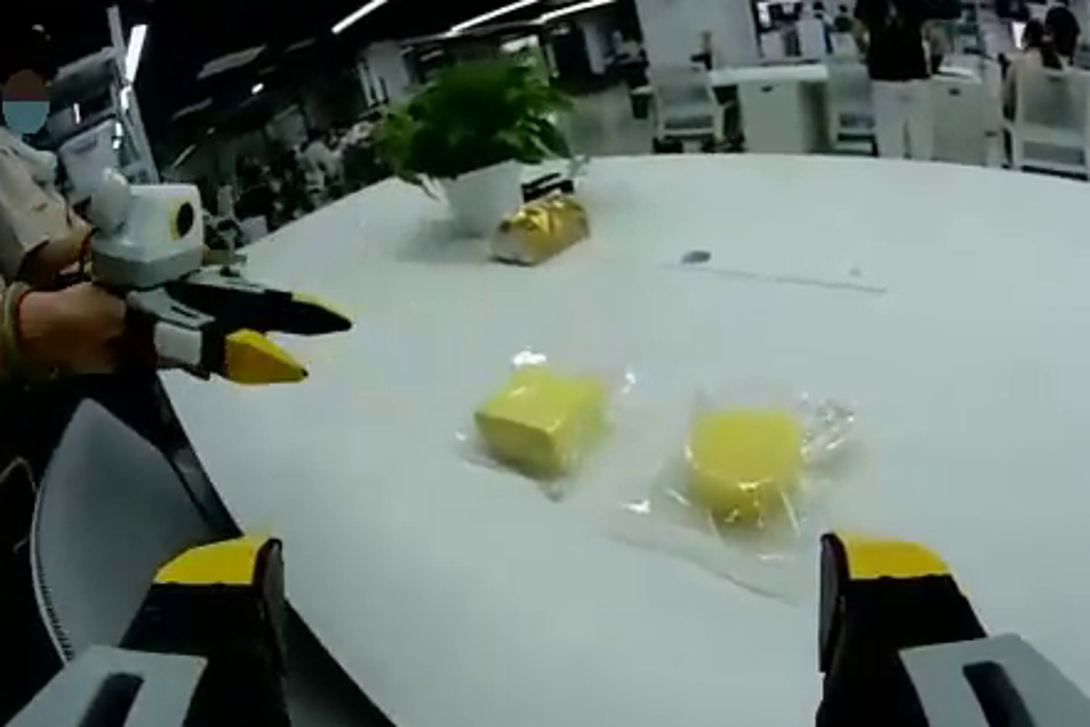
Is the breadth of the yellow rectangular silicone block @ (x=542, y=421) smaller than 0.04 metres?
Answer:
No
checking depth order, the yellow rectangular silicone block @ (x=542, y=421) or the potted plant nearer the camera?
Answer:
The yellow rectangular silicone block
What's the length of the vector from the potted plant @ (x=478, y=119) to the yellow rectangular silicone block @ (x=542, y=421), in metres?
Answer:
Approximately 0.643 metres
